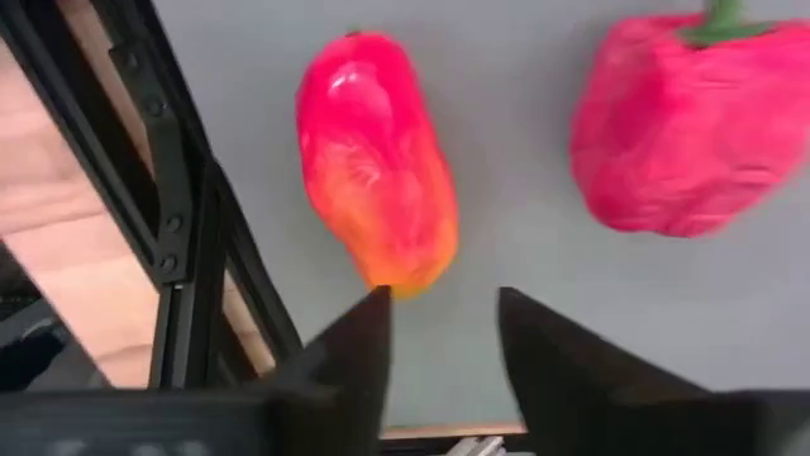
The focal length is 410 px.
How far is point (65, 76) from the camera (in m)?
0.19
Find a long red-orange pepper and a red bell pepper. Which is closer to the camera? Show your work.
Long red-orange pepper: pixel (376, 166), depth ≈ 14.4 cm
Red bell pepper: pixel (684, 127), depth ≈ 11.8 cm
Compare the depths: 11.8 < 14.4
Closer to the camera: red bell pepper
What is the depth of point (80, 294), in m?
0.29
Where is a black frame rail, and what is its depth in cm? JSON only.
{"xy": [191, 241], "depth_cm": 18.5}
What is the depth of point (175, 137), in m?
0.19
